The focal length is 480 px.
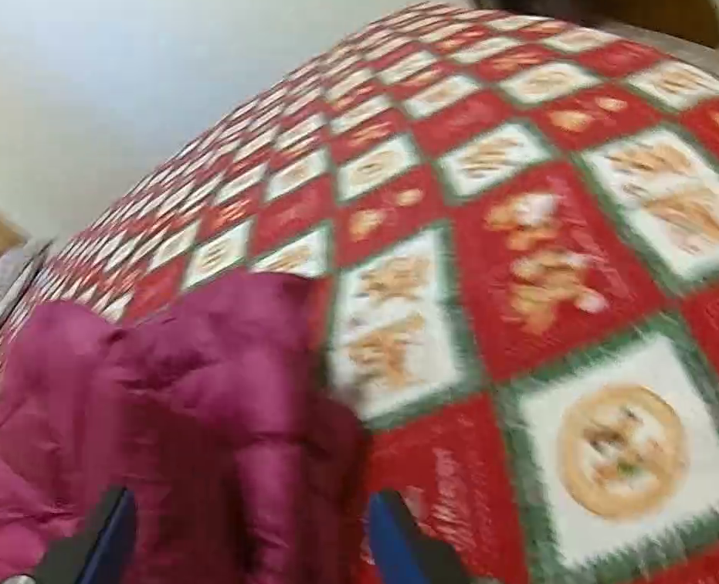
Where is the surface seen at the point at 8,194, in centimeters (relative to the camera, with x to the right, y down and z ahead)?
(-167.4, -57.4, 186.4)

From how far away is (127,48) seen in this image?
1.77 metres

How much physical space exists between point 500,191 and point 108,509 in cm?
29.7

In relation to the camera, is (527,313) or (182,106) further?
(182,106)

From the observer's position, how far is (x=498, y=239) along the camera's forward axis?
0.919 ft

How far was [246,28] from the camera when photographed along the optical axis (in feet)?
6.05

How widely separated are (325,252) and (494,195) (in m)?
0.14

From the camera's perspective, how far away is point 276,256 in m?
0.41

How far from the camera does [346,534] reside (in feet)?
0.61

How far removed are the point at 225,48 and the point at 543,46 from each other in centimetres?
179.9

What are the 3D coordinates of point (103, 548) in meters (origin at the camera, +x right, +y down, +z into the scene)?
(-0.051, 0.052, 0.077)

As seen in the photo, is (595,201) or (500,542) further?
(595,201)

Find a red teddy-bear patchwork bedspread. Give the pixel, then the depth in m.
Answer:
(605, 311), 0.205 m

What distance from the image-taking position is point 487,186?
12.83 inches

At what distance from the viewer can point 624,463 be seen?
0.15m

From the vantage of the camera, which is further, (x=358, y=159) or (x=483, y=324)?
(x=358, y=159)

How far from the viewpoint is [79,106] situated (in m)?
1.87

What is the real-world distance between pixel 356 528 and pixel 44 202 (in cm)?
253.9
